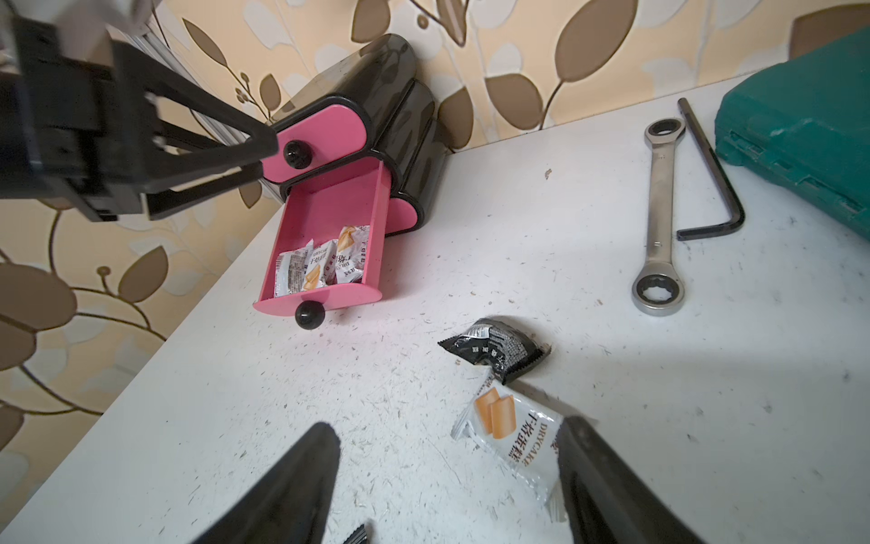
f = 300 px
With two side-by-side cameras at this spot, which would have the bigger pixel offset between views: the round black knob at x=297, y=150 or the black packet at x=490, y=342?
The black packet.

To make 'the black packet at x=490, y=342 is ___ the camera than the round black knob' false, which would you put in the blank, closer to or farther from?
Farther from.

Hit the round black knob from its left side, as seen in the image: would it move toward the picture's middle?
Yes.

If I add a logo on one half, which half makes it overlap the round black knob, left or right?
Left.

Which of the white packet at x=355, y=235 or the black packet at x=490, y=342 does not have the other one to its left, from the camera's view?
The white packet.

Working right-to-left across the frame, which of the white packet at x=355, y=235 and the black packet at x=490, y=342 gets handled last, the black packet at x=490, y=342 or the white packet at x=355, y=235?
The white packet.

